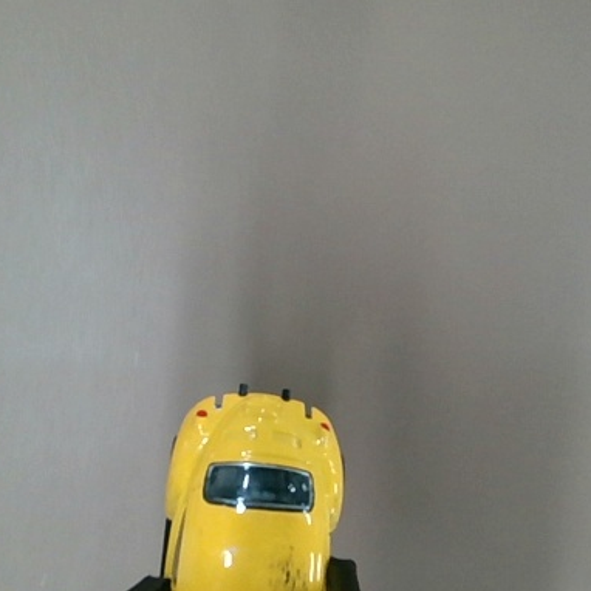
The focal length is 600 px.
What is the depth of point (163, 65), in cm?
34.4
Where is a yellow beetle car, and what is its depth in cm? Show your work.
Position in the image: (254, 481)
Opposite edges: (164, 554), (324, 573)
Size in the image = √((324 - 164)² + (573 - 554)²) = 161 px
Real size ≈ 4.1 cm
Distance from the camera = focal length × real size / size in the image = 600 × 4.1 / 161 = 15.3 cm
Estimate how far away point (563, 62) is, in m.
0.385
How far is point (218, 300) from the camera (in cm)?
36.5
